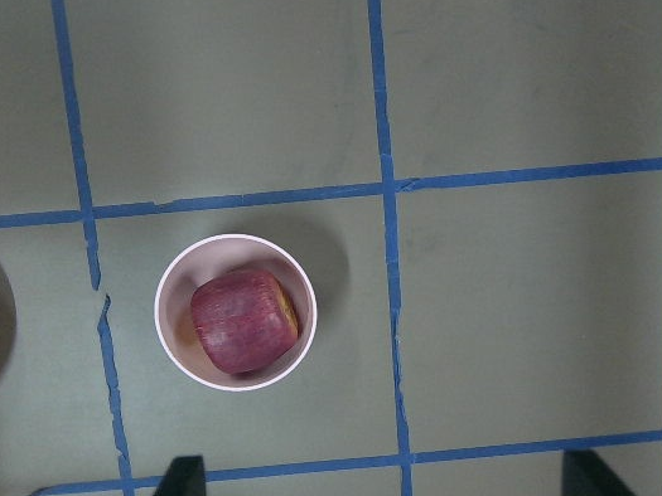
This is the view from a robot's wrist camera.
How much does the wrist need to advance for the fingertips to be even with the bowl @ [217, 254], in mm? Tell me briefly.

Around 309 mm forward.

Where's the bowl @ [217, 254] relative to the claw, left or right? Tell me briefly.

Should be left.

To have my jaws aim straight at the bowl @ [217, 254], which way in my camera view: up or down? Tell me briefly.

Looks like up.

